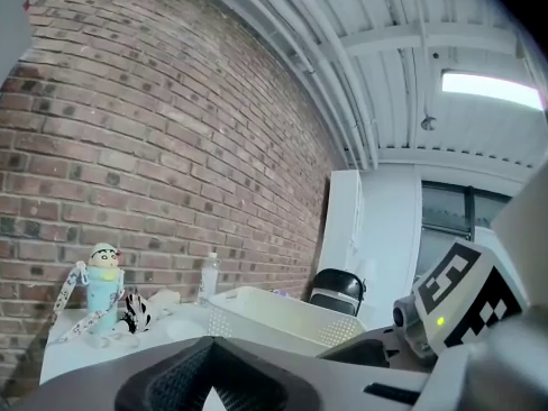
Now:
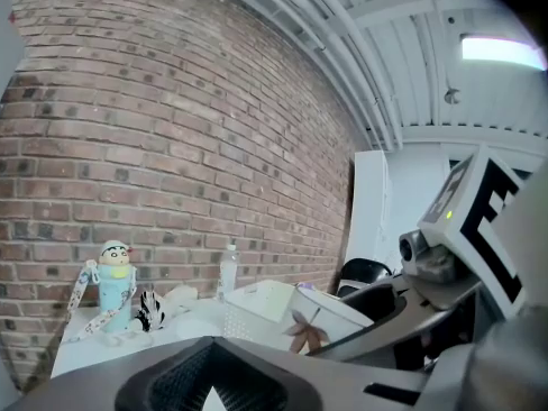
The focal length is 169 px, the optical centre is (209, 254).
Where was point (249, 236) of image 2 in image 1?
[230, 245]
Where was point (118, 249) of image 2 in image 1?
[108, 252]
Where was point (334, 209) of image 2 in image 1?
[308, 223]
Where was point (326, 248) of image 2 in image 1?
[299, 259]
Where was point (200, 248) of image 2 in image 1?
[183, 255]
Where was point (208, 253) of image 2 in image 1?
[190, 259]
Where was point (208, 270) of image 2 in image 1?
[190, 275]
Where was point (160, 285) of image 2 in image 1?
[143, 289]
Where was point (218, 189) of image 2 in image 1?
[203, 199]
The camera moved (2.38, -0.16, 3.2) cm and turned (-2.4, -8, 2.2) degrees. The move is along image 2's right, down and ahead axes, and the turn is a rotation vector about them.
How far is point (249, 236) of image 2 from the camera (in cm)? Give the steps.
Match in image 1: (230, 245)
Lens distortion: small
Corrected for the turn = (230, 245) rotated by (2.4, 8, -2.2) degrees = (254, 236)
Disparity in x = 254 - 249 = 5 px, too small to triangulate
Depth by eye ≈ 71.9 cm
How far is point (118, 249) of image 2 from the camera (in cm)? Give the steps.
Match in image 1: (108, 252)
Lens distortion: too large to triangulate
Depth by eye ≈ 35.5 cm
